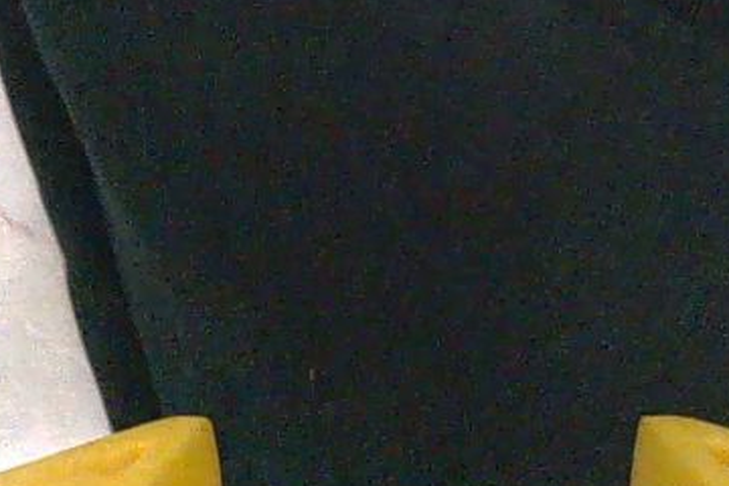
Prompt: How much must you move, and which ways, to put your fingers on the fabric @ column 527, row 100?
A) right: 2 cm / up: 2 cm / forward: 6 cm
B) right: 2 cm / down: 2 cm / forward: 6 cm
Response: A)

